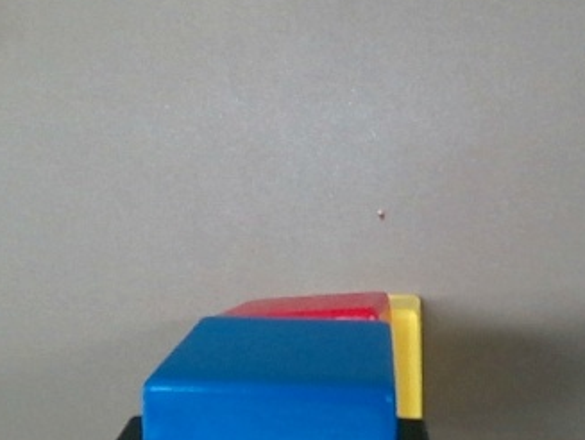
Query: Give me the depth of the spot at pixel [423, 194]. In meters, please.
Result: That's 0.277 m.
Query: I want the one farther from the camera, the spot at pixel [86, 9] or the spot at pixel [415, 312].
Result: I think the spot at pixel [86, 9].
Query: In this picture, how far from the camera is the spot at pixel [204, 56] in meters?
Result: It's 0.294 m away.
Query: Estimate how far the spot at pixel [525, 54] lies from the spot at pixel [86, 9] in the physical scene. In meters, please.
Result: Best guess: 0.187 m.
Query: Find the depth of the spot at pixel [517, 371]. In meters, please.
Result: 0.270 m, roughly.
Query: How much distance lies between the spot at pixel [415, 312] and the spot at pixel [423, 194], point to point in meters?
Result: About 0.048 m, straight-line.
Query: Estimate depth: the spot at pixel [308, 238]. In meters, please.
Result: 0.286 m.
